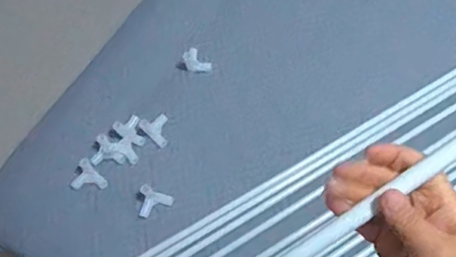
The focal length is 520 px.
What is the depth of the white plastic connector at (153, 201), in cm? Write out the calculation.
Edge pixels: (139, 197), (173, 197)
Real size ≈ 6.6 cm
Apparent size = 173 - 139 = 34 px
Distance from the camera = focal length * real size / apparent size = 520 * 6.6 / 34 = 100.9 cm
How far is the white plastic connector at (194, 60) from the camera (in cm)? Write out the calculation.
Edge pixels: (181, 62), (211, 63)
Real size ≈ 6.5 cm
Apparent size = sqrt((211 - 181)^2 + (63 - 62)^2) = 30 px
Distance from the camera = focal length * real size / apparent size = 520 * 6.5 / 30 = 112.7 cm
